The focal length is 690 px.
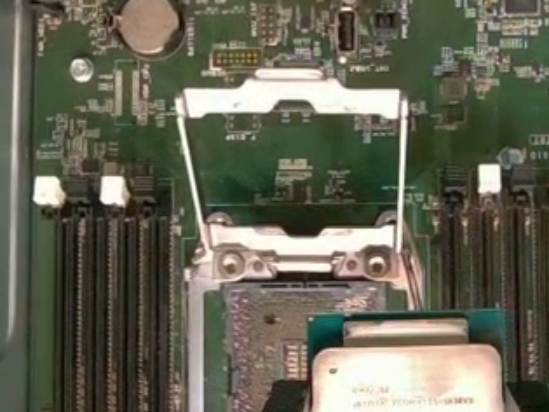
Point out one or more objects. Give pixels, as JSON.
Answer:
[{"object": "cpu cover", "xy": [293, 98]}]

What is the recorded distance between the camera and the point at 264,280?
22.6 centimetres

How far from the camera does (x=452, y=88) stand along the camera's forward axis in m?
0.22

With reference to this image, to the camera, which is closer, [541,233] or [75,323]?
[541,233]

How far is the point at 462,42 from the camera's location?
21.8 cm

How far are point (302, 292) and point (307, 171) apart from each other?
38mm

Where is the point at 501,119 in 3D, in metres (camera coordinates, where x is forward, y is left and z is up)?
(0.217, -0.074, 0.028)

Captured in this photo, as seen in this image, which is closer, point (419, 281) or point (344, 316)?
point (344, 316)

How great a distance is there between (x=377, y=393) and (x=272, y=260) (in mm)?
75

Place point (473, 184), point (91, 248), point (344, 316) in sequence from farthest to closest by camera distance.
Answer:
point (91, 248) > point (473, 184) > point (344, 316)

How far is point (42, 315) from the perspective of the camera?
0.24 m

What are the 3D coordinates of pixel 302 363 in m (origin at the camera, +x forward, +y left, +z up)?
(0.226, -0.009, -0.050)

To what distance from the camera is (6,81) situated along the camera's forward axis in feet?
0.74

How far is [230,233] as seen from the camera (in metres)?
0.23

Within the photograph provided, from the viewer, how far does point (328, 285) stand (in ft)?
0.73

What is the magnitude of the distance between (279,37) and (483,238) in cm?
9.3

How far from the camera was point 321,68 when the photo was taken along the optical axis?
0.22 m

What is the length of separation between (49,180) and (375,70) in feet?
0.35
